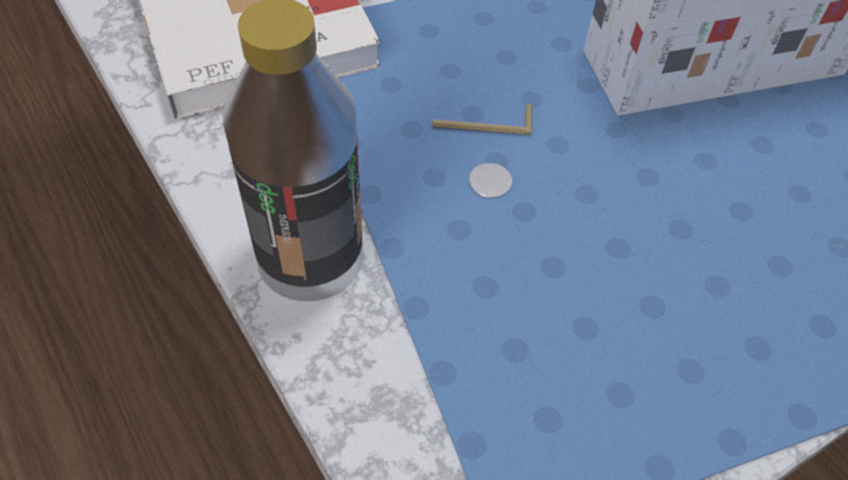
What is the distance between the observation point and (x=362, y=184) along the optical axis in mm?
492

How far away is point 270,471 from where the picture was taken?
1016mm

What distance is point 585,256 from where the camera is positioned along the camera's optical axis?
46.8 cm

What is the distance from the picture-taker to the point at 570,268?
1.519 ft

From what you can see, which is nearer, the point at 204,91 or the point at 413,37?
the point at 204,91

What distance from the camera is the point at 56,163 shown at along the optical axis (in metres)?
1.277

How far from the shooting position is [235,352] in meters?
1.105

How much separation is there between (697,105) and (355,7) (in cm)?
22.8

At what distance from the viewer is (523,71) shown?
1.802ft

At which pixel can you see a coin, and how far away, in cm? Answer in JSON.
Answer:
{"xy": [490, 181], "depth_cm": 49.4}

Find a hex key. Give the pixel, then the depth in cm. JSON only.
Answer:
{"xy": [491, 127], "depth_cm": 51.5}

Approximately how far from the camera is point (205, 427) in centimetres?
104.6

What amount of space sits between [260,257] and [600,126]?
228 mm

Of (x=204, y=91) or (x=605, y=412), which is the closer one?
(x=605, y=412)

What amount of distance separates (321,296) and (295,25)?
0.163 m

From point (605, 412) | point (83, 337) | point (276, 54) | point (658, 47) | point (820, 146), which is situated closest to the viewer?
point (276, 54)

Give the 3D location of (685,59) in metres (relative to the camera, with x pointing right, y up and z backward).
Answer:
(0.155, 0.107, -0.501)

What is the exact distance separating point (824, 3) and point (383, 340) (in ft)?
1.056

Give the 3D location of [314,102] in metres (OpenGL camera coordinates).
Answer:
(-0.045, 0.057, -0.348)
